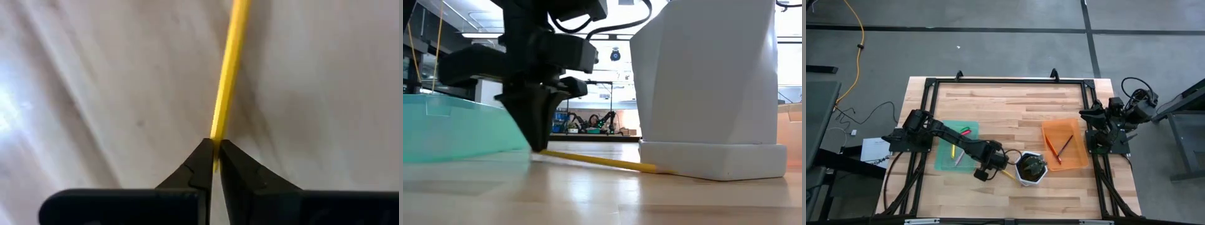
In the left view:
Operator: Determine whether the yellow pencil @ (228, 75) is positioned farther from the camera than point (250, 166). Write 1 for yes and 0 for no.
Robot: 1
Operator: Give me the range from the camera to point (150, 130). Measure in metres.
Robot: Maybe 0.119 metres.
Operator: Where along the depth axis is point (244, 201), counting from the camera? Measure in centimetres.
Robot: It's roughly 6.6 centimetres from the lens.
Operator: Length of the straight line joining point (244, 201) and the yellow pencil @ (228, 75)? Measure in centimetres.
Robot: About 6.1 centimetres, straight-line.
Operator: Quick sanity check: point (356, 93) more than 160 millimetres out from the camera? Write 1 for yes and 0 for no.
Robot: 0
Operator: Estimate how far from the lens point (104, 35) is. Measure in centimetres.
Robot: Around 10.9 centimetres.
